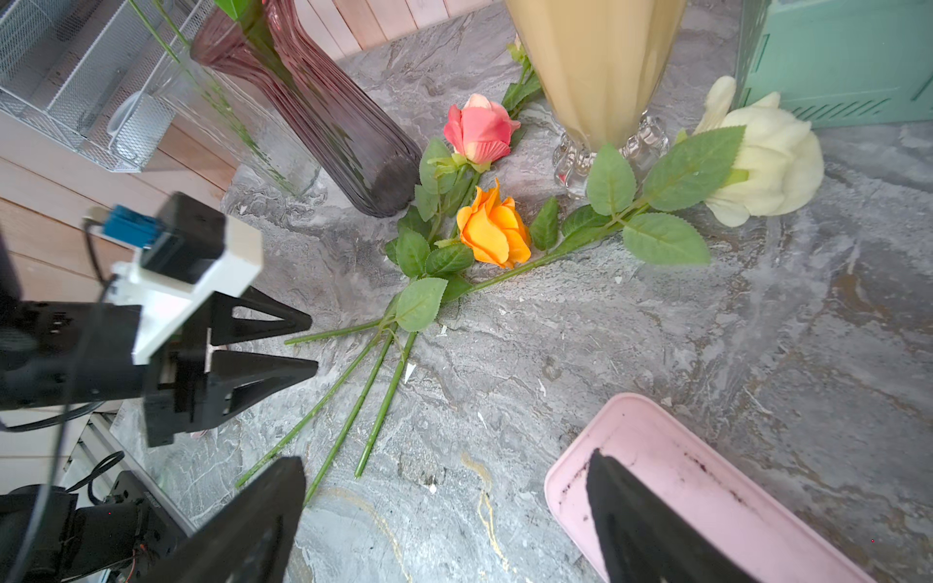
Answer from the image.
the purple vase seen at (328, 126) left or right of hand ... left
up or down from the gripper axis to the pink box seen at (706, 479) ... down
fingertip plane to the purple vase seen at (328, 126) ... 27.7 centimeters
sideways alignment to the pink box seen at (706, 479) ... right by 13.8 centimeters
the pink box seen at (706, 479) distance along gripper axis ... 5.1 centimeters
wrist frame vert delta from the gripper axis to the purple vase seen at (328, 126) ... up by 7.7 centimeters
